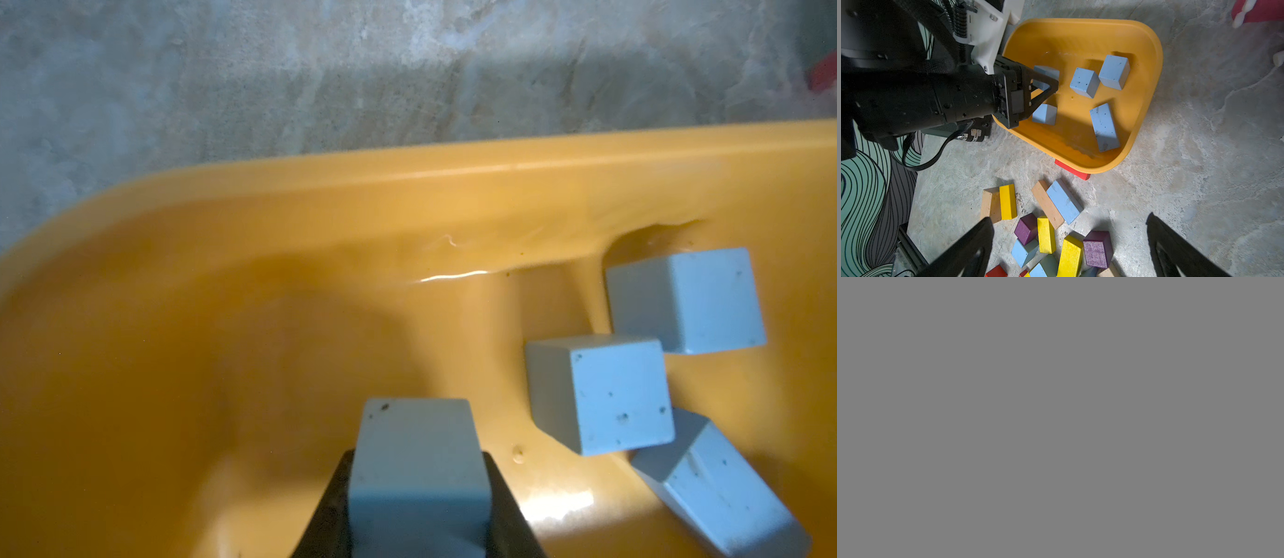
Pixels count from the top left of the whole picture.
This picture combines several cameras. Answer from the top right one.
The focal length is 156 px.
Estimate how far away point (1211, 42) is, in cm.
18.5
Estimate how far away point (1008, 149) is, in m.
0.334
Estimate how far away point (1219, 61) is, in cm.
18.0
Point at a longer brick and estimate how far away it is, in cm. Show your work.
Location: (1104, 127)
Opposite edges: (1098, 106), (1110, 149)
Apparent span = √((1110 − 1098)² + (149 − 106)²) = 45 px
True span ≈ 5.9 cm
Distance = focal length × true span / apparent span = 156 × 5.9 / 45 = 20.5 cm
